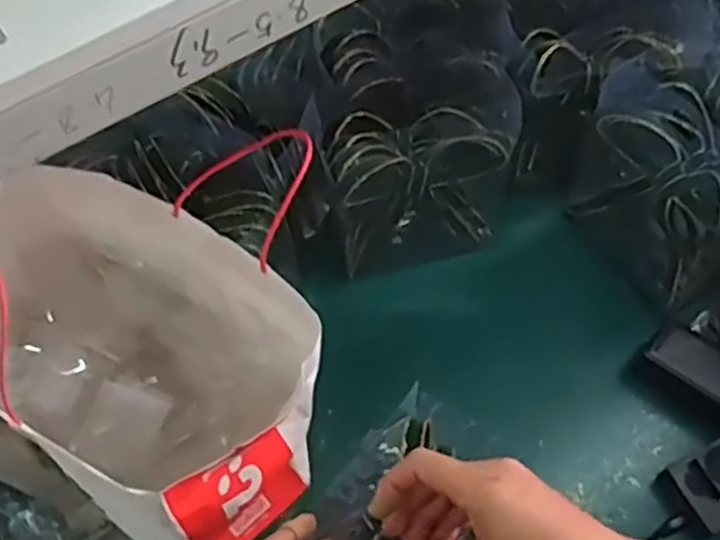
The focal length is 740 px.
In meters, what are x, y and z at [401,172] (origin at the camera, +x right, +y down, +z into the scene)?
(0.041, -0.096, 0.769)

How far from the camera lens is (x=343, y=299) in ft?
2.798

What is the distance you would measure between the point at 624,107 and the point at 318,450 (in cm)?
45.8

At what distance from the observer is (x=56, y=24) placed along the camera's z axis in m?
0.406

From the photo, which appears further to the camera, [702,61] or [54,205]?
[702,61]

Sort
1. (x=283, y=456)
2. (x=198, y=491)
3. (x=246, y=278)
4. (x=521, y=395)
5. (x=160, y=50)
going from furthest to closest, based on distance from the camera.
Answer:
(x=521, y=395) > (x=283, y=456) > (x=246, y=278) > (x=198, y=491) > (x=160, y=50)

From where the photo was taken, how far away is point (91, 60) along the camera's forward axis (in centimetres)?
41.2

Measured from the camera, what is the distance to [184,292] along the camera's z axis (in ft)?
2.572

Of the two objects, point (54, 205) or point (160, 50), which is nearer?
point (160, 50)

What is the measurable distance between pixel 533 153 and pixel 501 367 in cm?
25.6

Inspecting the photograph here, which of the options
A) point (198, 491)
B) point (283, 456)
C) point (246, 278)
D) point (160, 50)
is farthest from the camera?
point (283, 456)

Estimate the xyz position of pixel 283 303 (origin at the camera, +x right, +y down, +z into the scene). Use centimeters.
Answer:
(-6.7, 3.1, 64.0)

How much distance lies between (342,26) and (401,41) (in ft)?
0.233

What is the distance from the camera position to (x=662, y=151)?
2.490 feet

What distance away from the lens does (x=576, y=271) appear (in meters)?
0.853

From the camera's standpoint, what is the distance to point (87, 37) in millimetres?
407

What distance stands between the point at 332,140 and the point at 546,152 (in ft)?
0.905

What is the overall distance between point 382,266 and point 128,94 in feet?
1.542

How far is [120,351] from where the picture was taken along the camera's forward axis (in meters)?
0.746

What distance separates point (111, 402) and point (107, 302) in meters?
0.105

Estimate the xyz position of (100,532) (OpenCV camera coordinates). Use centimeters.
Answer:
(-26.3, 26.7, 72.9)

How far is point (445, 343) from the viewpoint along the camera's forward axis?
2.751 ft

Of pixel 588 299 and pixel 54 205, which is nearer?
pixel 54 205
